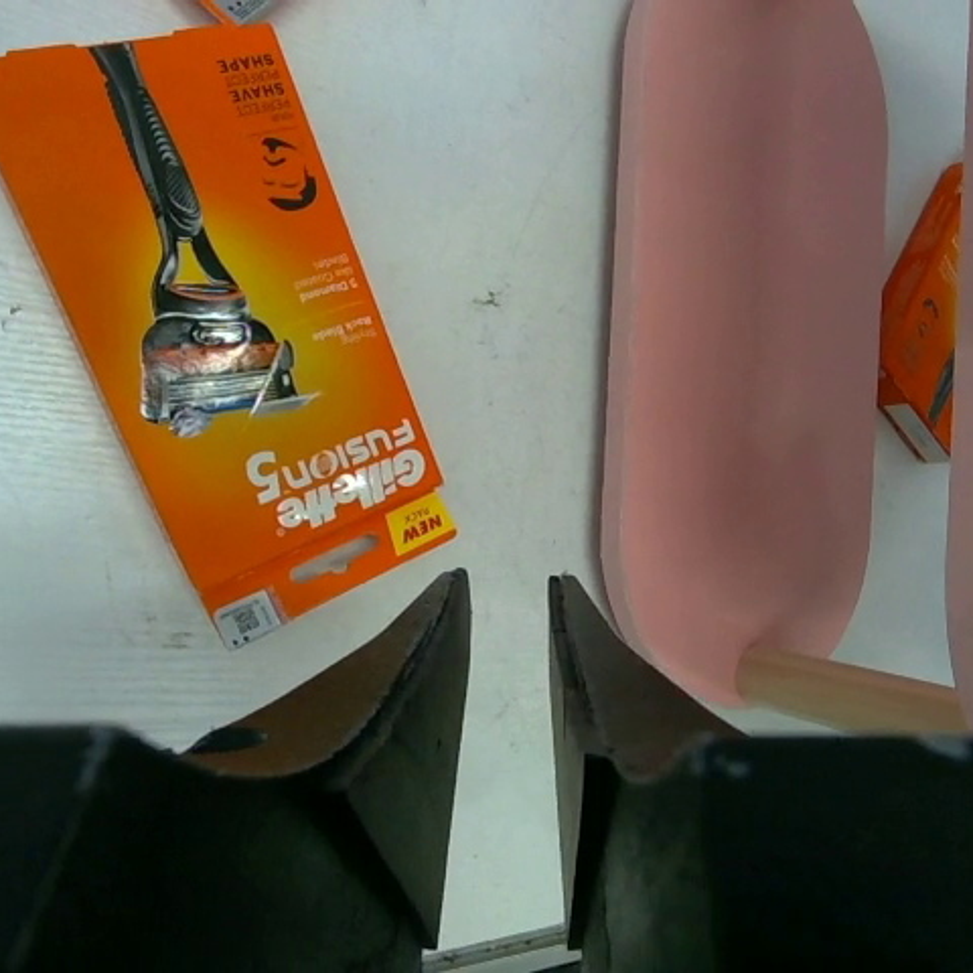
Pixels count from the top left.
- how far sideways is the orange Gillette blister card at 159,161 from the tool tip
Report lengths in cm. Positive means right.
= -12.2
- Distance of the orange pack at 919,303 from the gripper fingertips (cm)?
= 42.7
